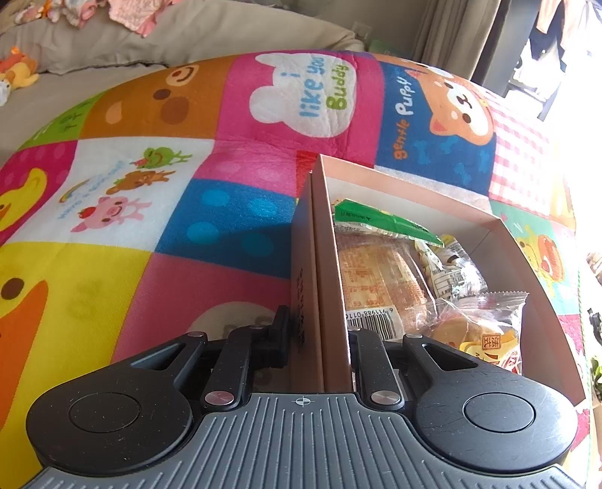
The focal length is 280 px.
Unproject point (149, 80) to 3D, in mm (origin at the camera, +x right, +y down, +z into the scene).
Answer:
(-205, -217, 276)

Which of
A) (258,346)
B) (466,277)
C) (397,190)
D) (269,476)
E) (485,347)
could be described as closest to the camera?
(269,476)

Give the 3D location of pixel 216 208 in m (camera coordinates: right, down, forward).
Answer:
(-0.073, -0.030, 0.216)

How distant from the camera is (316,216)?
14.0cm

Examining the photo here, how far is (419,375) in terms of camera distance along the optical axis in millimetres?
70

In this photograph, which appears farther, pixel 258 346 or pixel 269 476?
pixel 258 346

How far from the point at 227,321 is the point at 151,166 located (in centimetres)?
22.5

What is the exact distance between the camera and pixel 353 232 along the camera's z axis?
163mm

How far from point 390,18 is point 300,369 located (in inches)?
49.49

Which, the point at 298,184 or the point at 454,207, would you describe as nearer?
the point at 454,207

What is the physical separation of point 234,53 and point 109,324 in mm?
926

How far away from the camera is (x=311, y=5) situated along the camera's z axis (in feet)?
2.39

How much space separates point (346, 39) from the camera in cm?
73.2

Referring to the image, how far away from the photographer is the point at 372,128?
32.4cm

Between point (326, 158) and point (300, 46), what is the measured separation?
81.8 cm

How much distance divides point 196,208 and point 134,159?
0.16 meters

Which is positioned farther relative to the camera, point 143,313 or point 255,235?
point 255,235

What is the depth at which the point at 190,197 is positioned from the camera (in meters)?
0.22

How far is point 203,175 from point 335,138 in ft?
0.55

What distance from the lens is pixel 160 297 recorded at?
14.8 centimetres

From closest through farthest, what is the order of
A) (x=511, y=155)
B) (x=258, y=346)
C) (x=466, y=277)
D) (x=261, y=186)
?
1. (x=258, y=346)
2. (x=466, y=277)
3. (x=261, y=186)
4. (x=511, y=155)

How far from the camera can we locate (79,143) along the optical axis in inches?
10.06

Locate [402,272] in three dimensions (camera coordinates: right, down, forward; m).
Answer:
(0.057, 0.016, 0.158)
